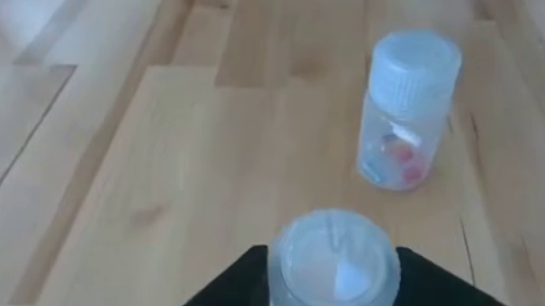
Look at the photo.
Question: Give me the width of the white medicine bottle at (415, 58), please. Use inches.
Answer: Roughly 1.5 inches

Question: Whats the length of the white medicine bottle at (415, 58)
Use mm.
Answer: Roughly 76 millimeters

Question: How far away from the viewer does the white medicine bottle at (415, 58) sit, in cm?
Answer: Roughly 17.1 centimeters

